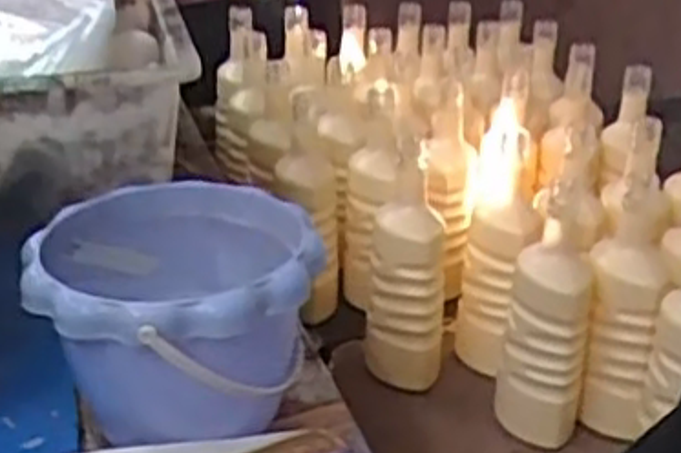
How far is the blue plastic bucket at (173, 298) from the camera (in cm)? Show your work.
Edges: (21, 261), (326, 261)
True size ≈ 17.3 cm
Size in the image = 326 - 21 = 305 px
Focal length ≈ 1090 px
Depth = focal length × true size / size in the image = 1090 × 17.3 / 305 = 61.8 cm
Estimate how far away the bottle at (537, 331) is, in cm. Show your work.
Edges: (569, 183), (528, 443)
True size ≈ 26.2 cm
Size in the image = √((569 - 528)² + (443 - 183)²) = 263 px
Depth = focal length × true size / size in the image = 1090 × 26.2 / 263 = 108.6 cm
